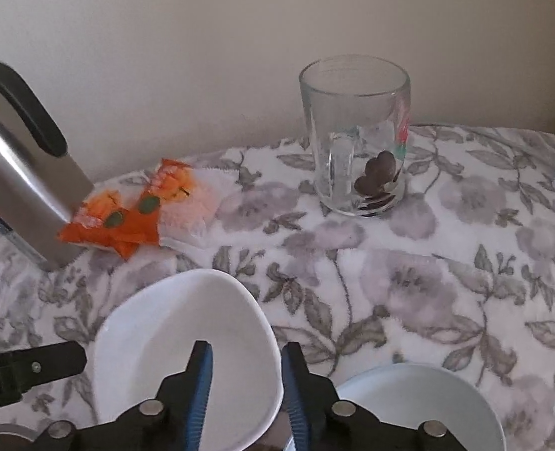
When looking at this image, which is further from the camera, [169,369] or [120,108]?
[120,108]

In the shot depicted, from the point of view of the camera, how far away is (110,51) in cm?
27.9

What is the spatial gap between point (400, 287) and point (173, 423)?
18.2 cm

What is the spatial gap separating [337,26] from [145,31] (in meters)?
0.205

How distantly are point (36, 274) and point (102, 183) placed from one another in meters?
0.155

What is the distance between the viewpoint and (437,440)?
0.191 ft

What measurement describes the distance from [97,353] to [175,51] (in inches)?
12.21

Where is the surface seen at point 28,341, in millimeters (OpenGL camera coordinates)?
(-268, -117, -233)

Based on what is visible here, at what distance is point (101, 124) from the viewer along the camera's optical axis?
0.347m

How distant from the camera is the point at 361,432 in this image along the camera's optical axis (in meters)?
0.064

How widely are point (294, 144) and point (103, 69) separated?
0.248m

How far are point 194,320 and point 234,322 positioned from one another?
0.033 metres

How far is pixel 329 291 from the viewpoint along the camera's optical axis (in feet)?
0.705

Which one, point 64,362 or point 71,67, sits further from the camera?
point 71,67

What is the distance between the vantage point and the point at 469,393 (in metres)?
0.112

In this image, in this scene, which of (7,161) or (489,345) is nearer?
(489,345)

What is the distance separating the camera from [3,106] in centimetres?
19.2

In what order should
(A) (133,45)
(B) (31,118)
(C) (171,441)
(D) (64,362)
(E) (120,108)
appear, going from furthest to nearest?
(E) (120,108) > (A) (133,45) > (B) (31,118) > (D) (64,362) > (C) (171,441)

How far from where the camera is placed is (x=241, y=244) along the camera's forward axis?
25.7 cm

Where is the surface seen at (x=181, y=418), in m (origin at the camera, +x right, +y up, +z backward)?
(-0.025, -0.051, -0.067)

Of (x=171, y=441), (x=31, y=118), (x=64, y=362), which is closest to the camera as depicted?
(x=171, y=441)

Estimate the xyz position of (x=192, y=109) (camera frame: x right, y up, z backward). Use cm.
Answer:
(-9.9, 14.5, -35.0)

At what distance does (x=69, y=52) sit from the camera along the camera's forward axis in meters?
0.266
